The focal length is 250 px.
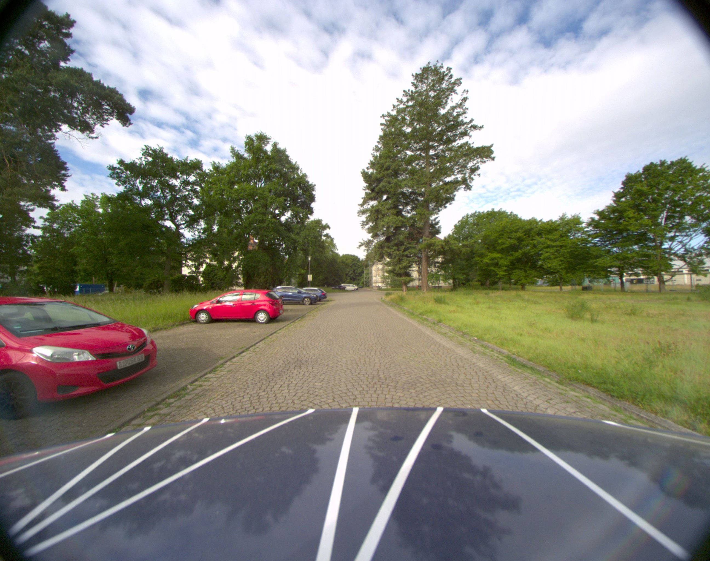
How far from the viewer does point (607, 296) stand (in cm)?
2123

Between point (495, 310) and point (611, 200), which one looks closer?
point (495, 310)

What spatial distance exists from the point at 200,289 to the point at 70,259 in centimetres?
1992

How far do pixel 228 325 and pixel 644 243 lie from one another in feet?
117

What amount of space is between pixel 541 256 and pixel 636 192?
13.2 m

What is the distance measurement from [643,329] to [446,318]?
6094mm

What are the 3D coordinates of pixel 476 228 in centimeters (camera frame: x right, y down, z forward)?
(2550, -1163, 5276)

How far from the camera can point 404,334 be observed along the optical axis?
8440mm

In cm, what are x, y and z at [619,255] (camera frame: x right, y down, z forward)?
(2331, -249, 2209)

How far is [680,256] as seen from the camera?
22.4 m

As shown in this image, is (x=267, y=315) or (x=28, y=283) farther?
(x=28, y=283)

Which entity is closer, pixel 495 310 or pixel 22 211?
pixel 495 310

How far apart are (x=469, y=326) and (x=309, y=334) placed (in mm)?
5540

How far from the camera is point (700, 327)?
311 inches

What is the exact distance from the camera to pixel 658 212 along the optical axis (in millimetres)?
19583

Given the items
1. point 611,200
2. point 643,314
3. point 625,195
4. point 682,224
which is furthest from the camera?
point 611,200

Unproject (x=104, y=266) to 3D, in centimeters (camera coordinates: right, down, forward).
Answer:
(-4391, -295, 4351)

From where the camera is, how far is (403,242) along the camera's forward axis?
32.8m

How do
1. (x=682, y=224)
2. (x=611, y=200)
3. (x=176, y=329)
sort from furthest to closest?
1. (x=611, y=200)
2. (x=682, y=224)
3. (x=176, y=329)

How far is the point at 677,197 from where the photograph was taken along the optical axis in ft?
68.7

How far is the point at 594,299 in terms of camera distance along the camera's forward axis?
758 inches

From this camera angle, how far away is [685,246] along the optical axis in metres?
20.5

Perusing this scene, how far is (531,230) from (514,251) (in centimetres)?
414
